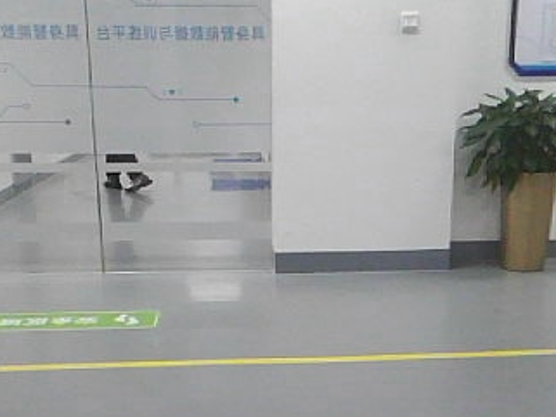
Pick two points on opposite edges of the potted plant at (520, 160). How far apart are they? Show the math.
Actual span: about 87.8 cm
Opposite edges: (504, 267), (531, 90)
Span in pixels = sqrt((531 - 504)^2 + (267 - 90)^2) = 179 px
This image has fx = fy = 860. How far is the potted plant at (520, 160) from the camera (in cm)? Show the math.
Distance = focal length * actual span / span in pixels = 860 * 87.8 / 179 = 421.8 cm
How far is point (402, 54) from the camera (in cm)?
413.1
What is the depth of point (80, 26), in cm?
403.9
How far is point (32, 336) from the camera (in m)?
3.339
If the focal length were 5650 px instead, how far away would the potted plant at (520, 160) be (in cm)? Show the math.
Distance = focal length * actual span / span in pixels = 5650 * 87.8 / 179 = 2771.3 cm
